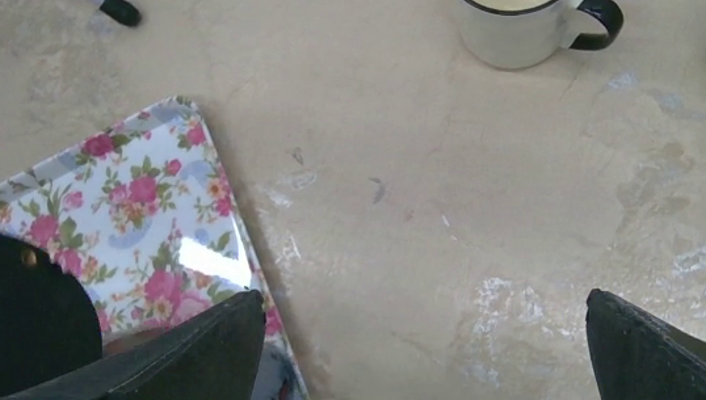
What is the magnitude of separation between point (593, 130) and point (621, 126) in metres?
0.02

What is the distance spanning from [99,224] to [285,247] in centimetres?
15.8

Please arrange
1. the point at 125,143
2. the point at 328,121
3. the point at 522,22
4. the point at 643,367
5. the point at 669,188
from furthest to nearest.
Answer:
the point at 125,143 → the point at 328,121 → the point at 669,188 → the point at 522,22 → the point at 643,367

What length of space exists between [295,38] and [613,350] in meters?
0.40

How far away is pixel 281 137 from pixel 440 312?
0.18 metres

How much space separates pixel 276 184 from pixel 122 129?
13.5cm

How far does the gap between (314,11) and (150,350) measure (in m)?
0.41

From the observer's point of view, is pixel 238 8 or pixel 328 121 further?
pixel 238 8

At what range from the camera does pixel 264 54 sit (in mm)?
476

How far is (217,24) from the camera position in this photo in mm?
495

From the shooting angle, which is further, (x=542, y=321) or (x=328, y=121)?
(x=328, y=121)

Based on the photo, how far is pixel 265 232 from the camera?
44.3 centimetres

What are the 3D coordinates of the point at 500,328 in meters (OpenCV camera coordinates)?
(0.101, 0.088, 0.378)

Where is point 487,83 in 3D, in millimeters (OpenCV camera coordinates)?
(100, -86, 418)

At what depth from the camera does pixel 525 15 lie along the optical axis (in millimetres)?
333

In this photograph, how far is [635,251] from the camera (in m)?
0.36

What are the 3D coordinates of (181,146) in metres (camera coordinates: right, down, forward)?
(-0.134, -0.042, 0.475)

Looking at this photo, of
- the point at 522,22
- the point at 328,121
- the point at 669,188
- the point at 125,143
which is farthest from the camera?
the point at 125,143

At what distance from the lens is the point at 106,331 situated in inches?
18.01

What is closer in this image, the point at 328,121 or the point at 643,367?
the point at 643,367

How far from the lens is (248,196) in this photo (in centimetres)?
45.3

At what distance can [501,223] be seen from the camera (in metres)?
0.39

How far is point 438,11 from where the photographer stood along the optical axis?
0.44 metres
